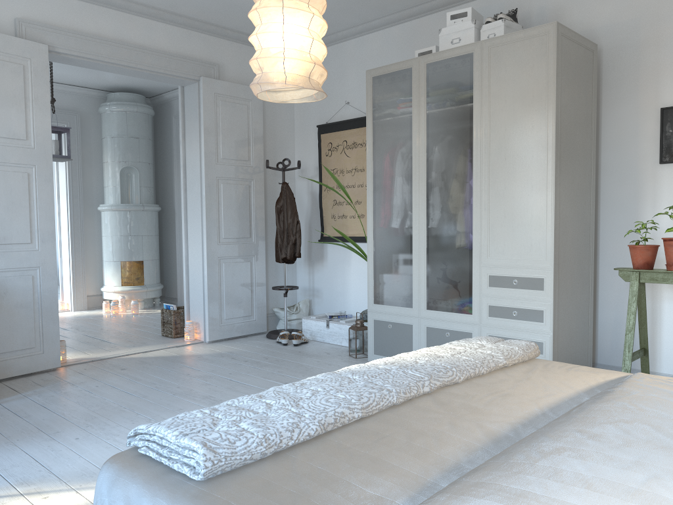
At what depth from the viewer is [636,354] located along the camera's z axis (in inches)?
132

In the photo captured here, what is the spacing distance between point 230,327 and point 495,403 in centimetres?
408

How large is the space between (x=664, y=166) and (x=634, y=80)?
0.59 m

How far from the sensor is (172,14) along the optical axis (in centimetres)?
483

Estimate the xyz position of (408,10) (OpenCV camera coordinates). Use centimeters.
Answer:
(59, -207, 479)

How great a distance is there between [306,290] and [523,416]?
15.0 feet

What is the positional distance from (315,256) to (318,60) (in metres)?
3.50

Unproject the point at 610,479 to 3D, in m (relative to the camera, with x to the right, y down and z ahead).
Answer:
(0.46, 0.36, 0.97)

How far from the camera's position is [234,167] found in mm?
5345

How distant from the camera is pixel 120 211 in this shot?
7257mm

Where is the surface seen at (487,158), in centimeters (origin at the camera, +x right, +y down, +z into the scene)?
(94, -65, 363)

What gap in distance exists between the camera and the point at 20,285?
405 centimetres

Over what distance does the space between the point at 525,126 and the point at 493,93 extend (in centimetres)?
31

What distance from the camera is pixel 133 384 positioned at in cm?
388

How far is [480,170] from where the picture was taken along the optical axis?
367 cm

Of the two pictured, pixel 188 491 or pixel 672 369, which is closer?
pixel 188 491

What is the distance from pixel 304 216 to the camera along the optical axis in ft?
19.4

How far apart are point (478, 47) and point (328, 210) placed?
7.79ft

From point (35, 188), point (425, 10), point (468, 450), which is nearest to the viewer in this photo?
point (468, 450)

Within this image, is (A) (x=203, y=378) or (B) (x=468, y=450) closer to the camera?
(B) (x=468, y=450)

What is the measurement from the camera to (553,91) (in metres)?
3.32

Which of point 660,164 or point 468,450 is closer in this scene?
point 468,450

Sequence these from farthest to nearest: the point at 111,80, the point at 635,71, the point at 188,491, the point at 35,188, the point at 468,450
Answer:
the point at 111,80
the point at 35,188
the point at 635,71
the point at 468,450
the point at 188,491
